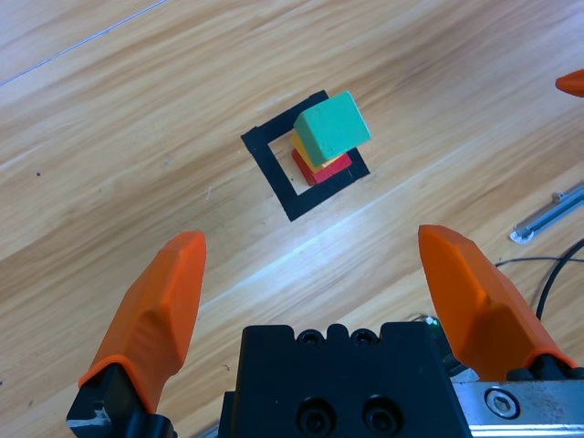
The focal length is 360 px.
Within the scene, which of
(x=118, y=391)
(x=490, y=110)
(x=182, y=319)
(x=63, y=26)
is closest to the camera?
(x=118, y=391)

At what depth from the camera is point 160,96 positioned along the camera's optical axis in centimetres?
35.9

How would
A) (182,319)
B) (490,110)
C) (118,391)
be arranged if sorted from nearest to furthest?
(118,391) < (182,319) < (490,110)

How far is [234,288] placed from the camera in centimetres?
37.4

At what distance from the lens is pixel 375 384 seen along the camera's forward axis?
0.07 metres

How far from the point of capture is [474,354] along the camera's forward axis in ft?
0.33

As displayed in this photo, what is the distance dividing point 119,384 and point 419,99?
404mm

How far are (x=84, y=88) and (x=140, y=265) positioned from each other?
0.18 m

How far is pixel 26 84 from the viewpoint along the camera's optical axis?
1.121ft

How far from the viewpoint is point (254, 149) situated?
373mm

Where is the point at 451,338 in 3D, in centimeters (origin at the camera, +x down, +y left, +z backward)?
(3.7, -5.0, -11.2)

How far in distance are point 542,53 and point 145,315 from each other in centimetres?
51.3

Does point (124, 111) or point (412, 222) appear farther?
point (412, 222)

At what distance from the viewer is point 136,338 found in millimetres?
87

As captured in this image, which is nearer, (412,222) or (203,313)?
(203,313)

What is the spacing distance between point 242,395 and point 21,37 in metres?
0.42

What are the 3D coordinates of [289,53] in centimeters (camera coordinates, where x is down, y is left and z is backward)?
(-17.7, 0.1, -37.5)

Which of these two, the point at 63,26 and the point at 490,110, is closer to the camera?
the point at 63,26

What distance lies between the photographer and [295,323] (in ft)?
1.26

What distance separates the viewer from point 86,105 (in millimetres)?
350

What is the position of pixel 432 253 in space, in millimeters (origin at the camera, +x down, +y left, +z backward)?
(11, -49, -124)

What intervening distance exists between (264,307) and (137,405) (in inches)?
11.83

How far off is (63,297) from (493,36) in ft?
1.78
